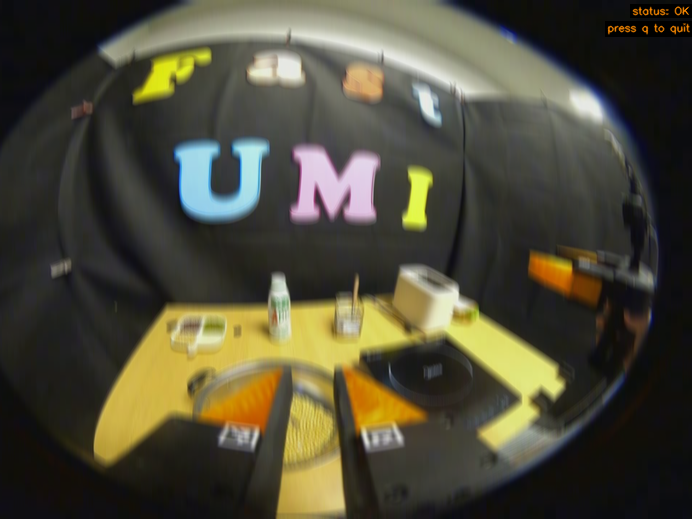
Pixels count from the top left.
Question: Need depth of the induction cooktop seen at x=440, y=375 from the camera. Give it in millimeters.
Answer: Roughly 407mm

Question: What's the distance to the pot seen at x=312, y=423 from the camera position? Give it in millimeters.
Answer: Roughly 317mm

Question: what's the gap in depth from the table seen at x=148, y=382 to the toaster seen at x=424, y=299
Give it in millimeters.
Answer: Roughly 347mm

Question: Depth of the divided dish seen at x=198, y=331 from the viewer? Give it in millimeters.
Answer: Roughly 517mm

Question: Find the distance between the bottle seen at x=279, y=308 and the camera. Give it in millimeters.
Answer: Roughly 549mm

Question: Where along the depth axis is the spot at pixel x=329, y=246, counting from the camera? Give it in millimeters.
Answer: Roughly 885mm

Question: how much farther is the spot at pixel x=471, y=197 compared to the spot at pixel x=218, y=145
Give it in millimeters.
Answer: Roughly 425mm

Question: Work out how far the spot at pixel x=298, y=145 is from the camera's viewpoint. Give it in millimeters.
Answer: Roughly 713mm

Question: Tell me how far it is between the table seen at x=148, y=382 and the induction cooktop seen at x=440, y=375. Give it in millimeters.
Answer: Roughly 637mm

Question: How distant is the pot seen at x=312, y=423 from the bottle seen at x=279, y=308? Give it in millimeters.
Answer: Roughly 327mm

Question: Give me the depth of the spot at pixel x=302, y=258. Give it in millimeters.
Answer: Roughly 852mm

